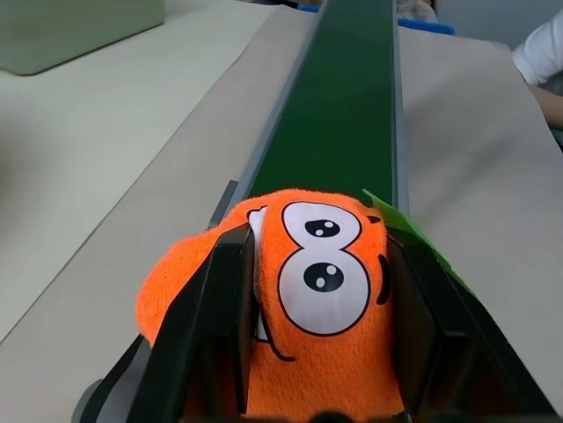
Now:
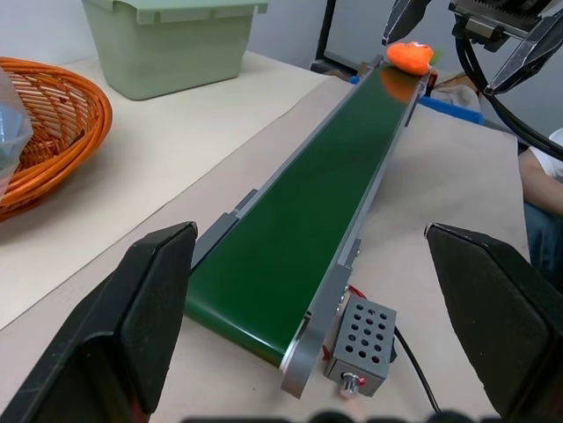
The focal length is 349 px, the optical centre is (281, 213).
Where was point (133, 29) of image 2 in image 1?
out of view
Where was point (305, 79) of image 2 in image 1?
[249, 13]
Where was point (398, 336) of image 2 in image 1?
hidden
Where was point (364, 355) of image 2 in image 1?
out of view
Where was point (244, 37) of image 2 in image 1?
out of view
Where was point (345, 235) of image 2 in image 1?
hidden
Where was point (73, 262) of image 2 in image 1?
out of view
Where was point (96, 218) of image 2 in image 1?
out of view
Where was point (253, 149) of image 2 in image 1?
[208, 115]
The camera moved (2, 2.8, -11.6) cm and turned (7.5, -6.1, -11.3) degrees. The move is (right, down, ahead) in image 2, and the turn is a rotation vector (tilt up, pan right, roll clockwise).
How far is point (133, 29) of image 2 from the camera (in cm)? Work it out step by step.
Same point in image 1: out of view, so can't triangulate
Depth: about 45.0 cm
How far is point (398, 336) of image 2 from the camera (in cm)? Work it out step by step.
Same point in image 1: hidden, so can't triangulate
Depth: about 25.9 cm
